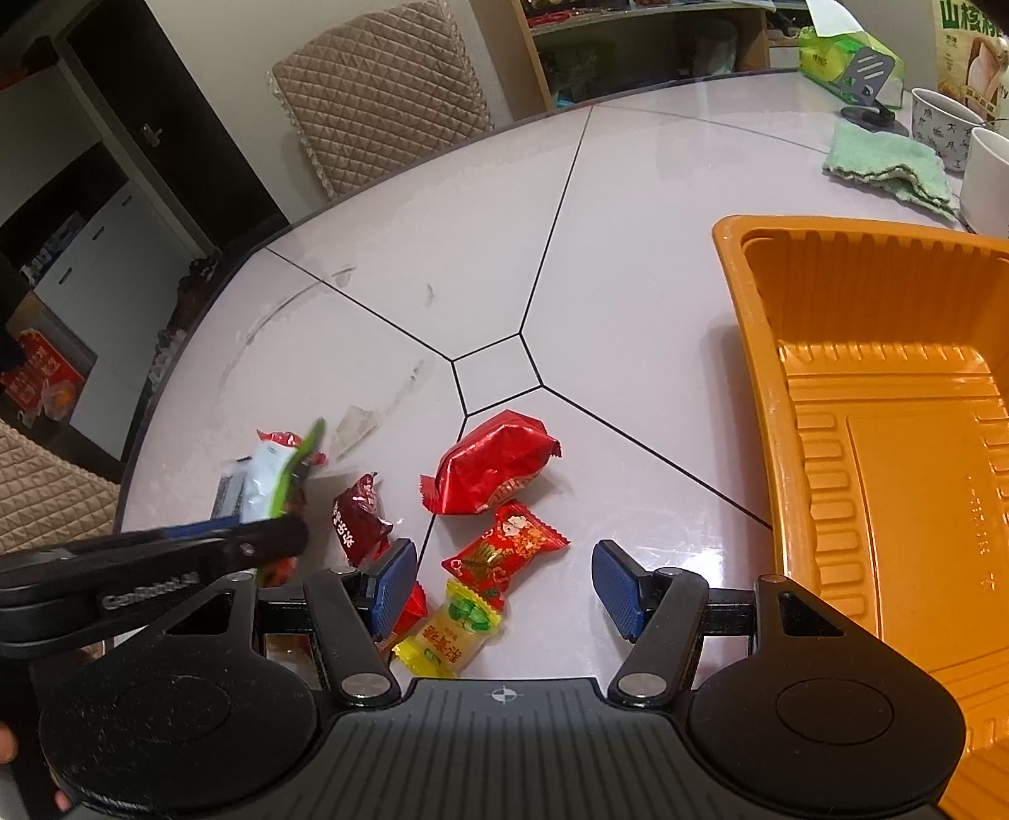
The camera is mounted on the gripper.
**Whats the length of the small red wrapper @ [509, 448]
Give it in m. Use a full sentence.**
The length of the small red wrapper @ [509, 448] is about 0.062 meters.

**Quick check: width of the small red wrapper @ [509, 448], in m? Use a full sentence.**
The small red wrapper @ [509, 448] measures 0.033 meters across.

**Taking depth into account, what's the distance between the small red wrapper @ [509, 448] and the yellow candy @ [446, 641], in m? Use a full sentence.**
The distance from the small red wrapper @ [509, 448] to the yellow candy @ [446, 641] is 0.088 meters.

**Along the viewing direction, how far away is the small red wrapper @ [509, 448], in m? Use a full sentence.**
The small red wrapper @ [509, 448] is at a depth of 0.203 meters.

